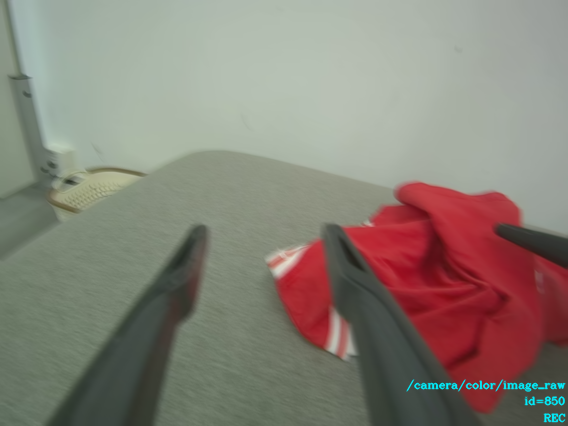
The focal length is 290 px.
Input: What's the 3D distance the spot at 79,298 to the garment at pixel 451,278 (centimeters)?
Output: 27.5 centimeters.
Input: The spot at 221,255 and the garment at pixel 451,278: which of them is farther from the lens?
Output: The spot at 221,255.
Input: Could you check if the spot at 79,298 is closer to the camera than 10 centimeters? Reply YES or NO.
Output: NO.
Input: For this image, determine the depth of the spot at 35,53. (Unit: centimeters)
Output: 66.1 centimeters.
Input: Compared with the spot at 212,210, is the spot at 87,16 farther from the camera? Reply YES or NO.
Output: YES.
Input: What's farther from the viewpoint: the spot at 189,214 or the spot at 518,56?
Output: The spot at 518,56.
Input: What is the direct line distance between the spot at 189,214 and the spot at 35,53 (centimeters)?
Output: 77.0 centimeters.
